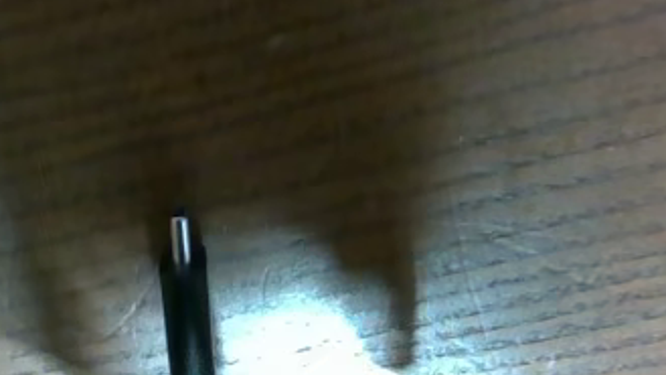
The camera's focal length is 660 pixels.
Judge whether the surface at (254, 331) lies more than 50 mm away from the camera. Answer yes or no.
Yes
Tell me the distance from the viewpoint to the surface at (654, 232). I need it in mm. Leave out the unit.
101
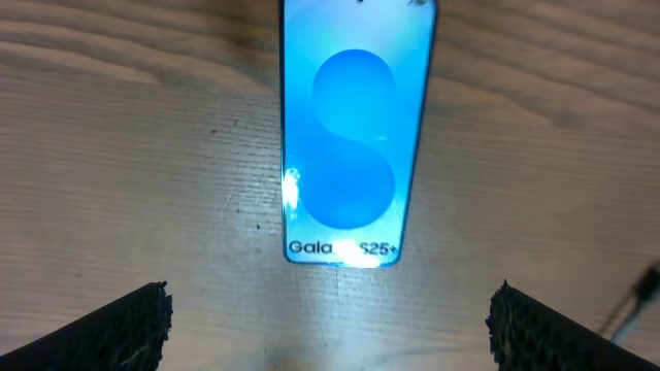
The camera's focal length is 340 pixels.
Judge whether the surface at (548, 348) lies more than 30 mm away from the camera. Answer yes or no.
Yes
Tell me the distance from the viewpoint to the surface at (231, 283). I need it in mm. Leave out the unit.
230
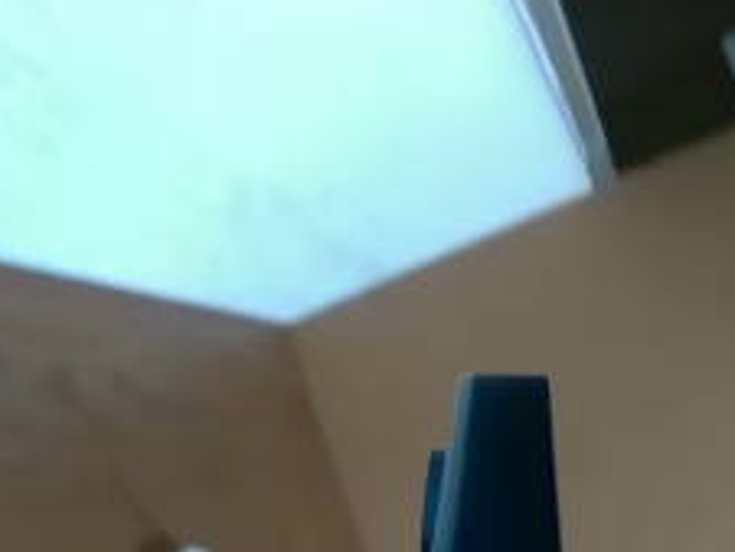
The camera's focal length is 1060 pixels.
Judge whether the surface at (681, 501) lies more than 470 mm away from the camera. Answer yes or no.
Yes
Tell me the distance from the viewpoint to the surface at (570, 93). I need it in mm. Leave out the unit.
782
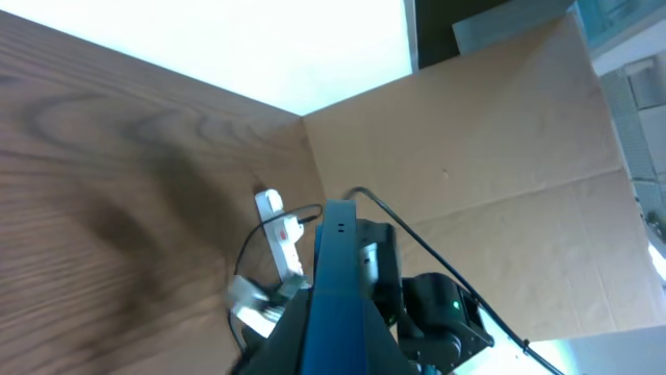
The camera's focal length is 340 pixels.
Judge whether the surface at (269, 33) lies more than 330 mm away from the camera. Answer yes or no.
Yes
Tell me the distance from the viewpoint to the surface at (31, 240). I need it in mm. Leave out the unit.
272
